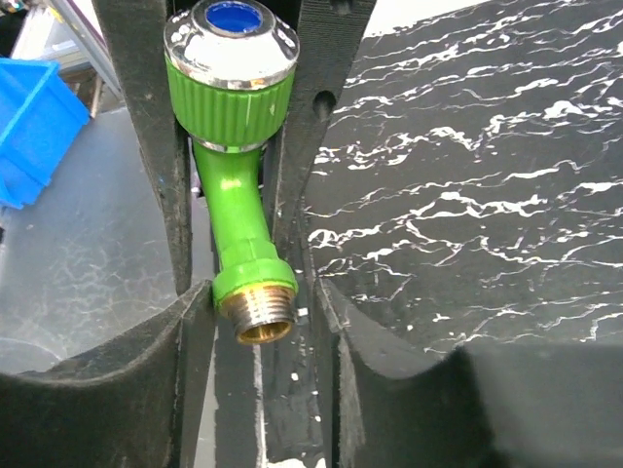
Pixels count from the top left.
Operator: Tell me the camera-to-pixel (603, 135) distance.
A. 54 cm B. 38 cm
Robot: A
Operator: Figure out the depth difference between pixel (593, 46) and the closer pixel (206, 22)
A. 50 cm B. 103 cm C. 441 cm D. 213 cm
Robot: A
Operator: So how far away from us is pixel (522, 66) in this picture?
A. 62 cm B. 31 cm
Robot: A
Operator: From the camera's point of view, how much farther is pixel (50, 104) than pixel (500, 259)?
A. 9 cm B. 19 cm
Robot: B
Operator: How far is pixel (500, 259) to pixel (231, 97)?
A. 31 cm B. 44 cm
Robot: B
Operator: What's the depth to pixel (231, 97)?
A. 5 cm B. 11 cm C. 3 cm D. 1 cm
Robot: B
